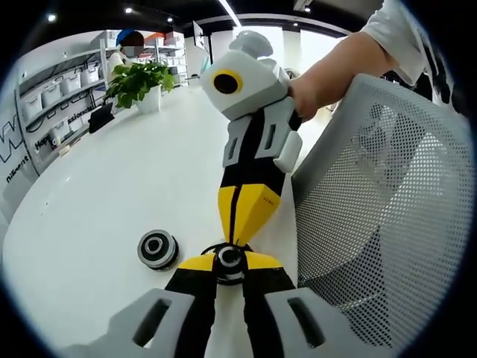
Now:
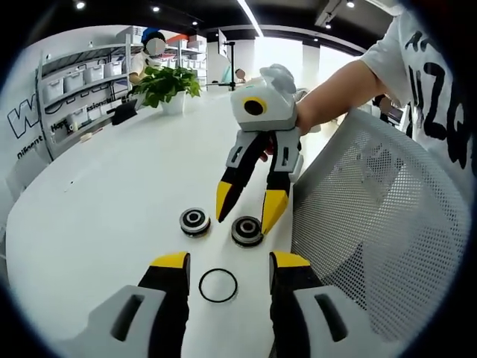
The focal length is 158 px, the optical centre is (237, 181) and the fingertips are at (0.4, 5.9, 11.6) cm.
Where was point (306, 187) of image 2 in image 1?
[309, 179]
